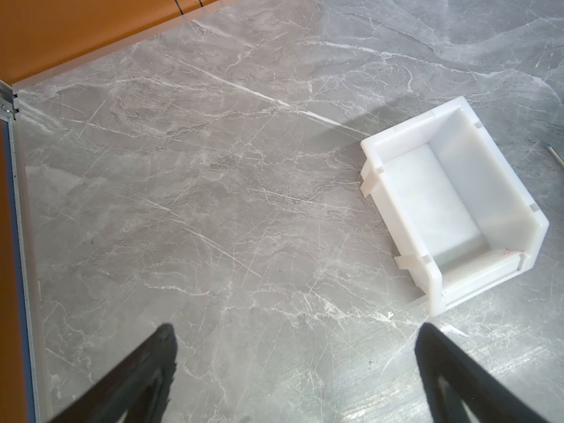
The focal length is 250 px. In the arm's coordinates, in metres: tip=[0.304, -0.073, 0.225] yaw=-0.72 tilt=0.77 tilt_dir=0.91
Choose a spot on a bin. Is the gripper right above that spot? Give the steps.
Bin: pixel (462, 158)
Where the gripper would land: (311, 297)
Error right in the picture ~ 0.178 m
Error up in the picture ~ 0.141 m
Picture right, in the arm's axes = (cos(yaw), sin(yaw)) = (cos(-0.72), sin(-0.72)) = (0.752, -0.659)
Picture up, in the arm's axes = (-sin(yaw), cos(yaw)) = (0.659, 0.752)
Move = error right * picture right + error up * picture up = 0.178 * (0.752, -0.659) + 0.141 * (0.659, 0.752) = (0.227, -0.011) m
New position = tip + move = (0.304, -0.073) + (0.227, -0.011) = (0.531, -0.084) m
Length of the move = sqrt(0.227**2 + (-0.011)**2) = 0.227 m
Lined up (within 0.02 m)? 0.227 >= 0.02, so no
